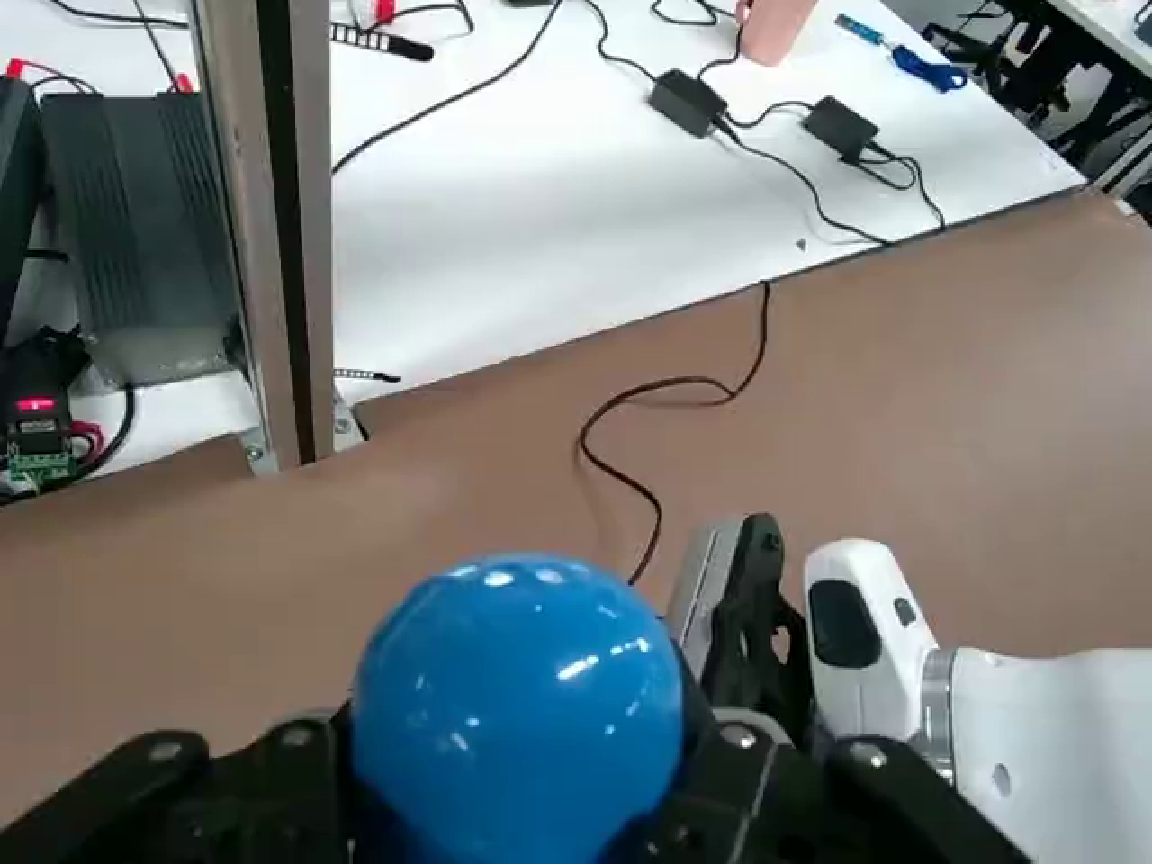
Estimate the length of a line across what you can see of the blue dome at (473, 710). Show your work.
Physical size ≈ 5.2 cm
Opposite edges: (353, 710), (681, 710)
Size in the image = 681 - 353 = 328 px
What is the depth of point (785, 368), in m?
0.658
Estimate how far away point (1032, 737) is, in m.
0.218
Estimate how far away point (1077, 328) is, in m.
0.837
